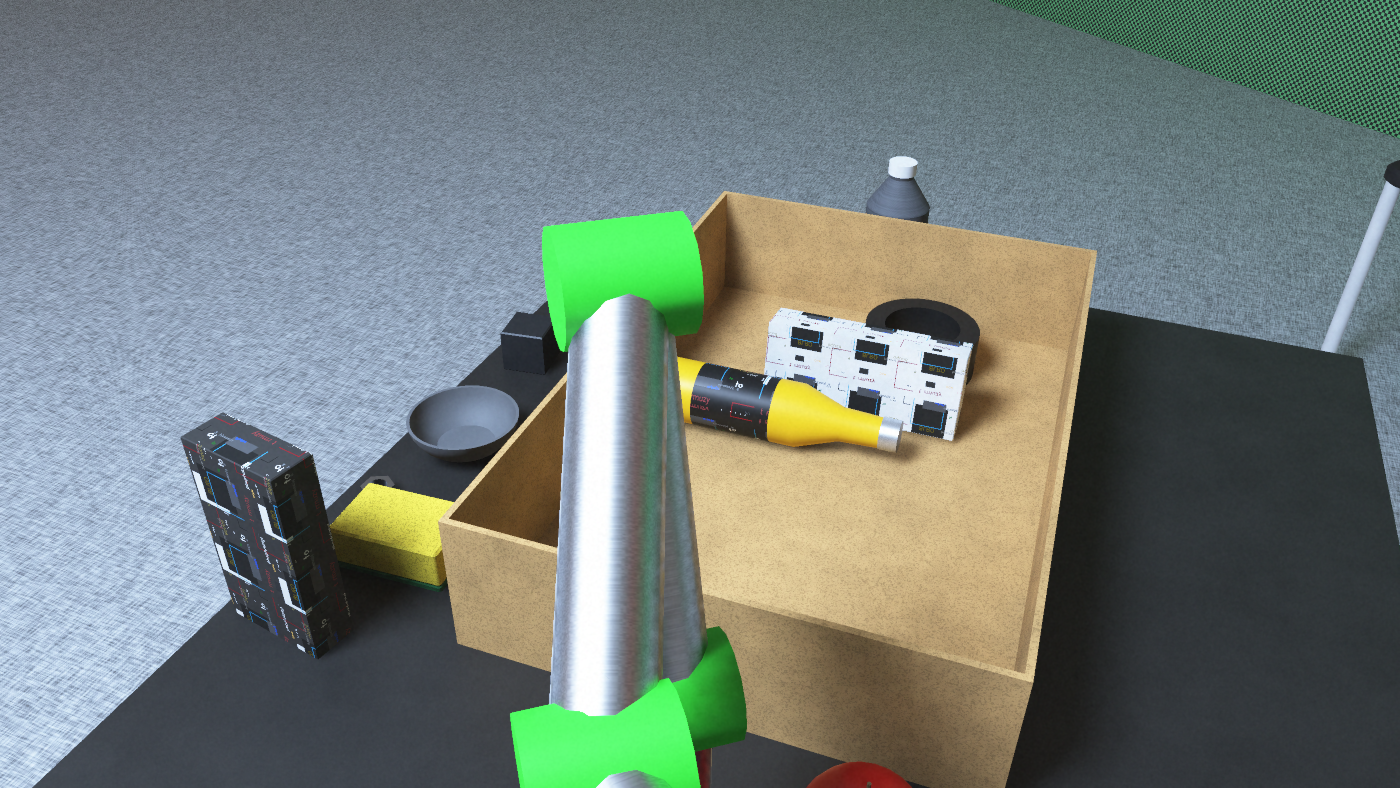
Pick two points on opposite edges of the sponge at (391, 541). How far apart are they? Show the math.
Actual size ≈ 7.2 cm
Edge pixels: (383, 577), (403, 491)
Size in the image = √((403 − 383)² + (577 − 491)²) = 88 px
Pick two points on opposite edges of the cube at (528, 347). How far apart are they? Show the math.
Actual size ≈ 5.9 cm
Edge pixels: (526, 371), (533, 314)
Size in the image = √((533 − 526)² + (371 − 314)²) = 57 px
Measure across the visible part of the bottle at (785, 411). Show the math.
Actual size ≈ 5.8 cm
Edge pixels: (779, 443), (792, 381)
Size in the image = √((792 − 779)² + (443 − 381)²) = 63 px
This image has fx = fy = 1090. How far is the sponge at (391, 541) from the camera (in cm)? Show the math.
Depth = focal length × actual size ÷ size in the image = 1090 × 7.2 ÷ 88 = 89.2 cm
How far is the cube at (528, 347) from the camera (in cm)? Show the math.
Depth = focal length × actual size ÷ size in the image = 1090 × 5.9 ÷ 57 = 112.8 cm
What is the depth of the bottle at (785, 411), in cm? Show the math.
Depth = focal length × actual size ÷ size in the image = 1090 × 5.8 ÷ 63 = 100.3 cm
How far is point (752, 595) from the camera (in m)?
0.86
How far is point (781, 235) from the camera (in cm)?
121.7
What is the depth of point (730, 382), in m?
1.01
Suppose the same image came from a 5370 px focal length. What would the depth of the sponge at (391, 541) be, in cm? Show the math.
Depth = focal length × actual size ÷ size in the image = 5370 × 7.2 ÷ 88 = 439.4 cm
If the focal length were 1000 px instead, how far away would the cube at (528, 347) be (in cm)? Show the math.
Depth = focal length × actual size ÷ size in the image = 1000 × 5.9 ÷ 57 = 103.5 cm
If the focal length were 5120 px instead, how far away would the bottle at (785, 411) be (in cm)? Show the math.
Depth = focal length × actual size ÷ size in the image = 5120 × 5.8 ÷ 63 = 471.4 cm
